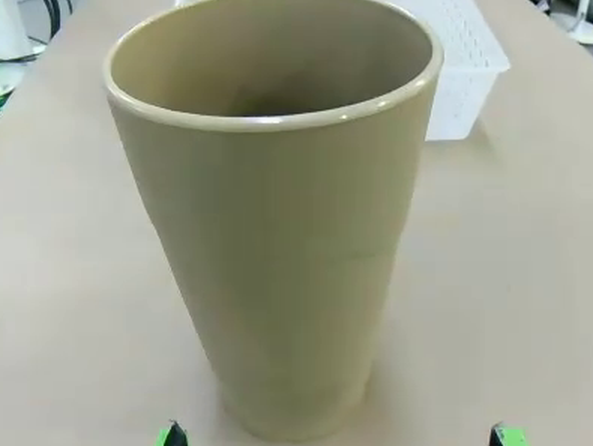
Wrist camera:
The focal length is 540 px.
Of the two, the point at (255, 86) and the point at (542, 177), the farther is the point at (542, 177).
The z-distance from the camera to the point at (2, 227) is 33.0 cm.
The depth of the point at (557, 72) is 47.3 cm.
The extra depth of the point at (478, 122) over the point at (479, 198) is 6.9 cm.
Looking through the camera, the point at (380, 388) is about 23.5 cm away.
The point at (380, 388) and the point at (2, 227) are 26.4 cm apart.
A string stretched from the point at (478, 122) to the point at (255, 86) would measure 27.3 cm.
